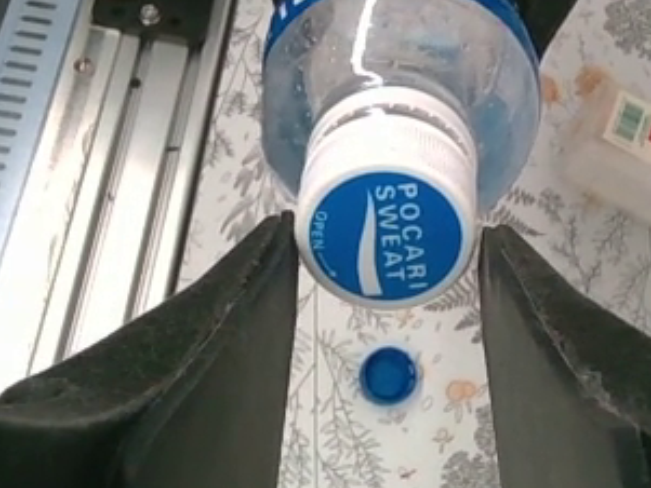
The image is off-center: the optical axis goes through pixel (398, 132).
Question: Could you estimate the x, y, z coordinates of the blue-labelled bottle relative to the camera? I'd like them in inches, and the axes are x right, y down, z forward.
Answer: [0.0, -0.7, 6.5]

